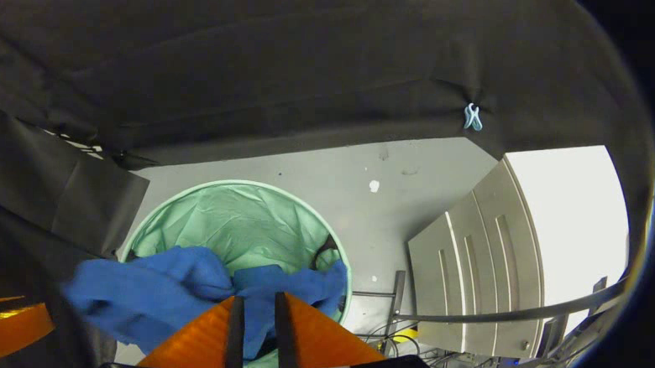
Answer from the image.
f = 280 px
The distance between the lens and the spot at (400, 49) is 28.4 inches.
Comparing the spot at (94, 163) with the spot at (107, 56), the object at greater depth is the spot at (94, 163).
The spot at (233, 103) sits 31.1 inches from the camera.
